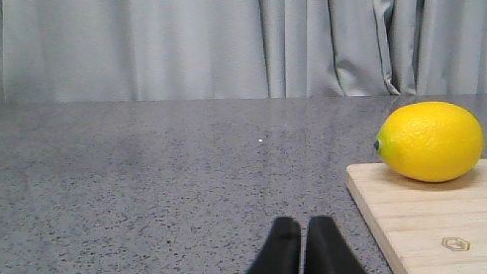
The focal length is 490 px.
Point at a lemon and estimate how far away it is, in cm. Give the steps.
Location: (430, 141)
Edges: (376, 141), (483, 141)
Apparent span = 483 - 376 = 107 px
Physical span: about 8.3 cm
Depth = focal length * physical span / apparent span = 490 * 8.3 / 107 = 38.0 cm
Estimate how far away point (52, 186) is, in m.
0.436
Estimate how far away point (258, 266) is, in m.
0.088
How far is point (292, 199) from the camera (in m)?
0.412
